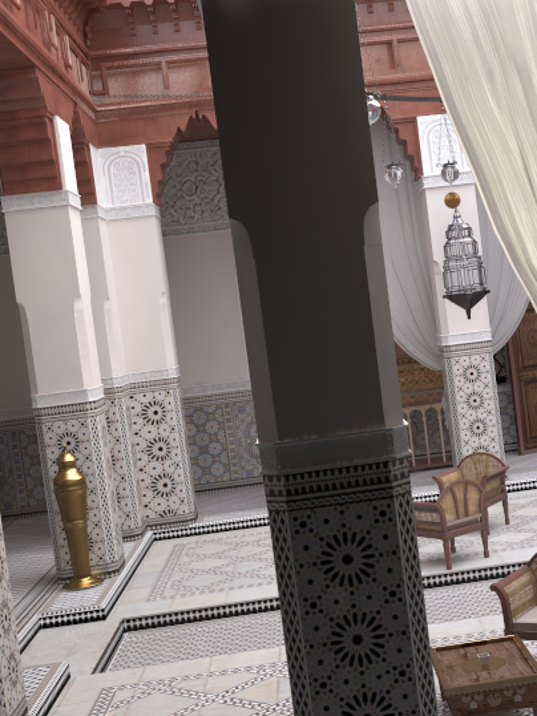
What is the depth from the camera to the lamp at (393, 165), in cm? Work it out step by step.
Edges: (384, 100), (390, 183)
Physical size parallel to the image plane ≈ 33.5 cm
Size in pixels = √((390 - 384)² + (183 - 100)²) = 83 px
Focal length ≈ 1180 px
Distance from the camera = focal length × physical size / size in pixels = 1180 × 33.5 / 83 = 476.3 cm
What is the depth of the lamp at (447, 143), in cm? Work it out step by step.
Edges: (442, 111), (451, 184)
Physical size parallel to the image plane ≈ 30.8 cm
Size in pixels = √((451 - 442)² + (184 - 111)²) = 74 px
Distance from the camera = focal length × physical size / size in pixels = 1180 × 30.8 / 74 = 491.1 cm
